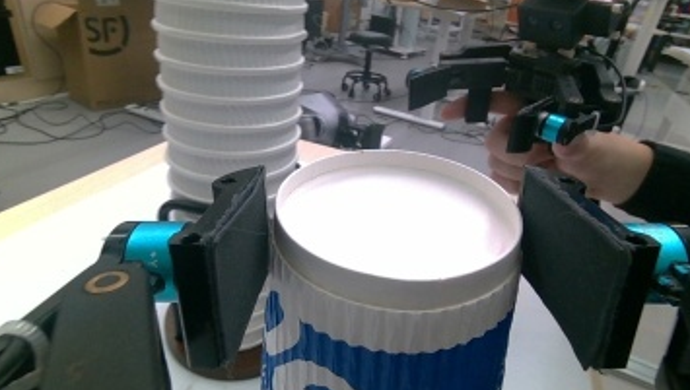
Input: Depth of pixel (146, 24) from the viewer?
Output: 2.31 meters.
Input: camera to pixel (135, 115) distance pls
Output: 2.31 meters.
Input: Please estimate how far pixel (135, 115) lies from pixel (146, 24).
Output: 0.51 meters.
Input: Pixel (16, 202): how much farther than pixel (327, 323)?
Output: 1.40 meters.
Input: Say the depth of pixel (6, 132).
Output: 1.94 meters.
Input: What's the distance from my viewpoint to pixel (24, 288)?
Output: 0.34 meters.
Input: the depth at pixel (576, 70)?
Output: 0.27 meters.
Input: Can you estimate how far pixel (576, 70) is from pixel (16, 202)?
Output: 1.78 meters.
